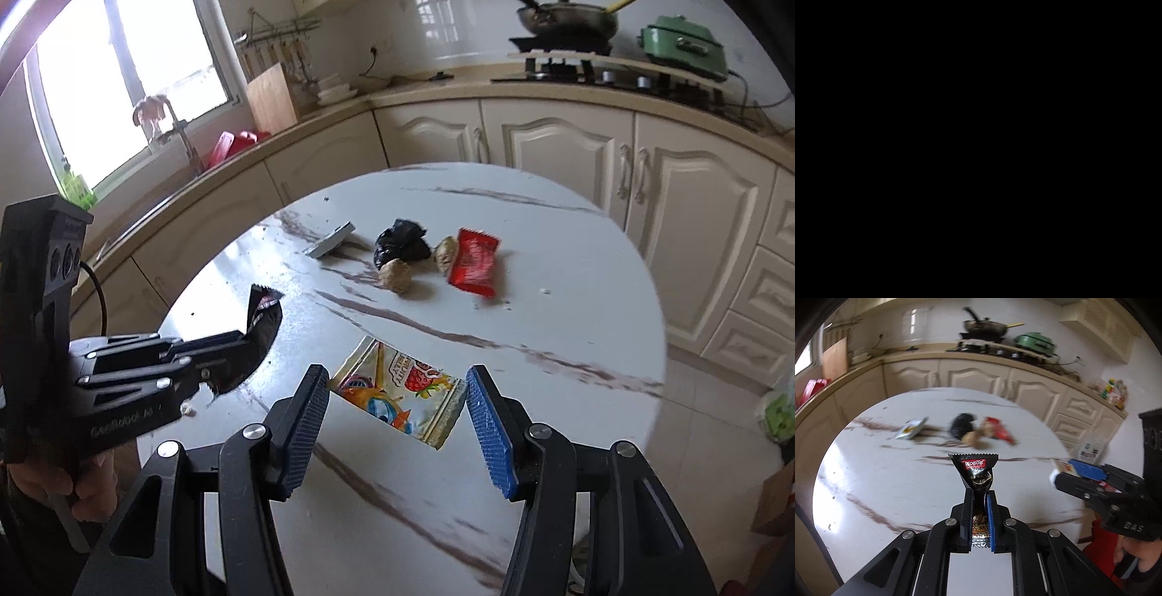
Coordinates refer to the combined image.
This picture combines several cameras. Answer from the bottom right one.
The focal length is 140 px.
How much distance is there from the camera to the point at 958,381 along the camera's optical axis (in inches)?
32.31

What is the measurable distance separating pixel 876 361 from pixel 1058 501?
109.8 centimetres

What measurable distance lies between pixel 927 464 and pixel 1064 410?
109.1cm

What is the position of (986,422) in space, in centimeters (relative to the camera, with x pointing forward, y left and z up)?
(34.1, -1.6, 7.8)

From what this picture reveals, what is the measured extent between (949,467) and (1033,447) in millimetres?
204

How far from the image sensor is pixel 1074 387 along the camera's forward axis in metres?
0.80

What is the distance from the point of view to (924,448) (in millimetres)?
285

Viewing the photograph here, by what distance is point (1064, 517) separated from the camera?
0.22 metres

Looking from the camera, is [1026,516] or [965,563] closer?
[965,563]

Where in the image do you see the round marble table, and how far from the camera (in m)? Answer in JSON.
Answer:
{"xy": [875, 481], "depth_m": 0.215}

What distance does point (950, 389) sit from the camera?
0.49m

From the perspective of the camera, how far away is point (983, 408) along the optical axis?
0.42 m

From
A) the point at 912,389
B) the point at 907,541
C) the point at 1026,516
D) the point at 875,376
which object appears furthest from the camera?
the point at 912,389

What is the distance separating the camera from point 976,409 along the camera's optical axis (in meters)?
0.41

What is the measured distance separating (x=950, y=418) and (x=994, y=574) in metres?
0.36

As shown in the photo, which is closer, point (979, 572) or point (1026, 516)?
point (979, 572)

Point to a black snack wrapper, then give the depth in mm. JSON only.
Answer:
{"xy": [976, 467], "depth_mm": 118}

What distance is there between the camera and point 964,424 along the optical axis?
31.7cm

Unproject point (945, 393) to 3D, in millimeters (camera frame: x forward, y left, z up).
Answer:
(465, 119, 217)
